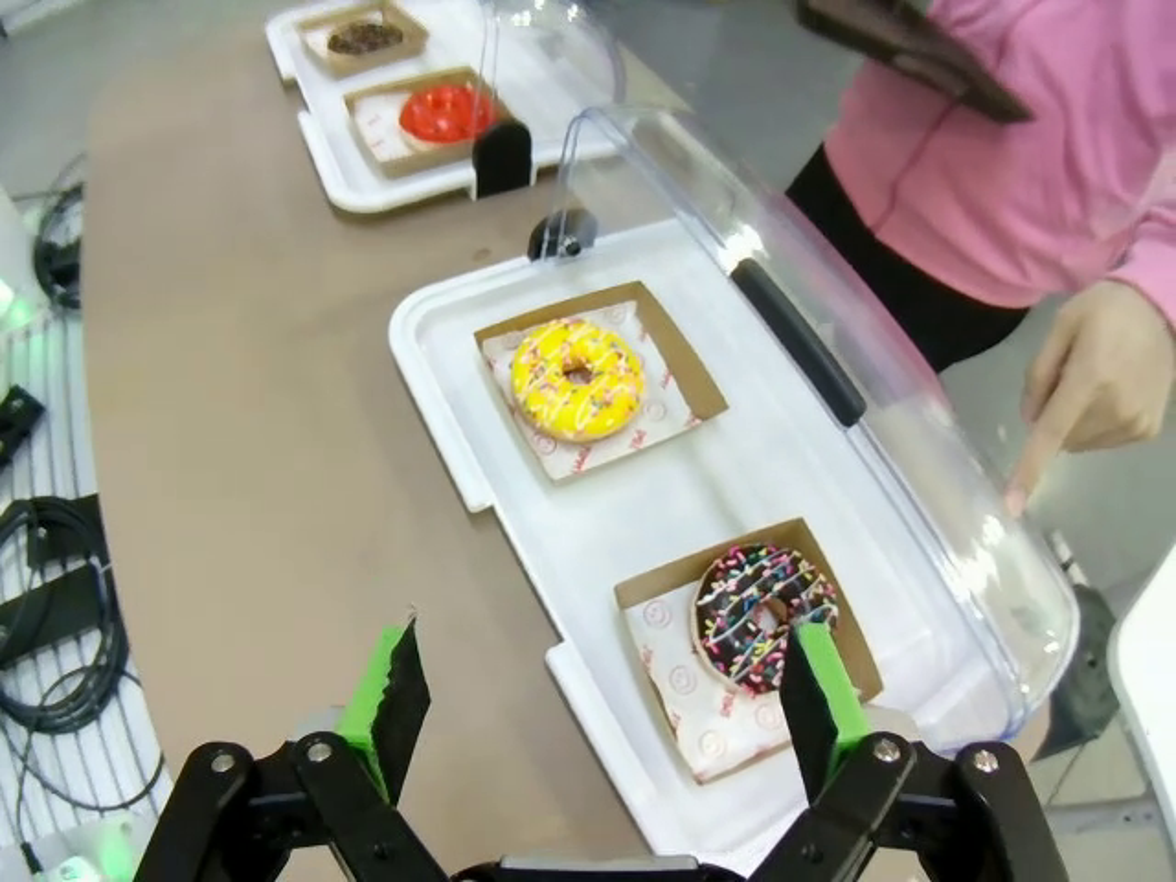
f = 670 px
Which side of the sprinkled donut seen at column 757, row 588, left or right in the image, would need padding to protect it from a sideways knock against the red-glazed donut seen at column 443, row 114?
Left.
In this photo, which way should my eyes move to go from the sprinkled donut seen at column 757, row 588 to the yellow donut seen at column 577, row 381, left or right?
Left.
